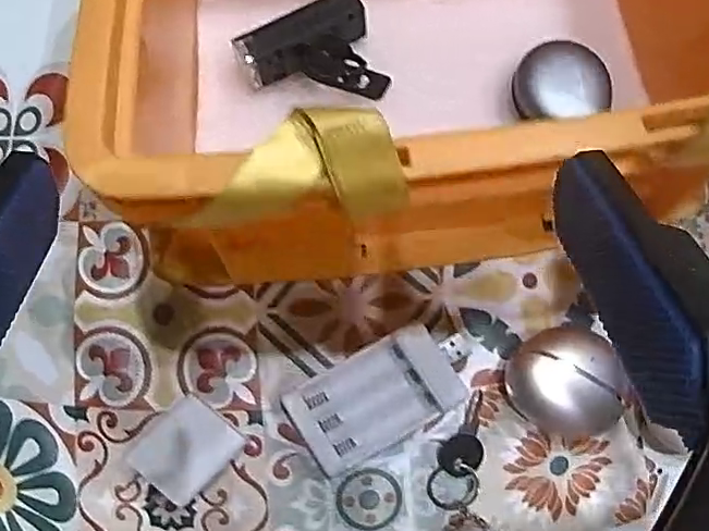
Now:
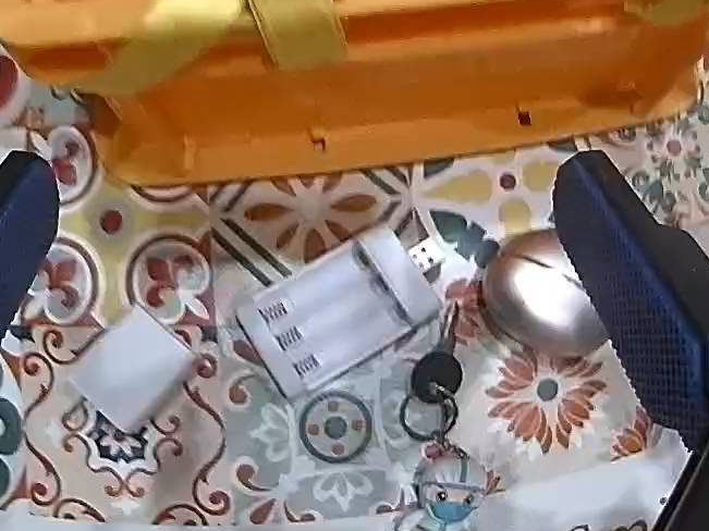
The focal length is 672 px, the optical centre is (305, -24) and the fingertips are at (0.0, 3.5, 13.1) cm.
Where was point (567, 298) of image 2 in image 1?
[578, 386]
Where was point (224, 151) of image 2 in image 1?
[272, 254]
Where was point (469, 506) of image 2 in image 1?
out of view
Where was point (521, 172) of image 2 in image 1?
[541, 272]
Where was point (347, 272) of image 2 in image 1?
[383, 365]
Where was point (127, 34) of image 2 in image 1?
[213, 192]
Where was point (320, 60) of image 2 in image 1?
[385, 213]
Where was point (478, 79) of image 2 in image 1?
[510, 200]
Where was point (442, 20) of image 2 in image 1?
[491, 176]
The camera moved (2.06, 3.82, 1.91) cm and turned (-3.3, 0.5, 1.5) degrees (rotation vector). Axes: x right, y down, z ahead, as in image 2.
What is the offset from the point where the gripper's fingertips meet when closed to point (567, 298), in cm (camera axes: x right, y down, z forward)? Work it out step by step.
Same point in image 1: (578, 386)
Lens distortion: too large to triangulate
Depth by eye ≈ 23.4 cm
Right of the camera ≈ 10.6 cm
Down from the camera ≈ 13.0 cm
Offset = (right, down, depth) − fingertips = (10.6, 13.0, 23.4) − (0.0, 3.5, 13.1) = (10.6, 9.5, 10.3) cm
Between the fingers? no
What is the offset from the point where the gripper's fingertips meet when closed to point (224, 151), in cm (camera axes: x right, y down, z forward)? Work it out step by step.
Same point in image 1: (272, 254)
Lens distortion: too large to triangulate
Depth by eye ≈ 28.8 cm
Right of the camera ≈ -3.6 cm
Down from the camera ≈ 7.7 cm
Offset = (right, down, depth) − fingertips = (-3.6, 7.7, 28.8) − (0.0, 3.5, 13.1) = (-3.6, 4.2, 15.7) cm
Between the fingers? no
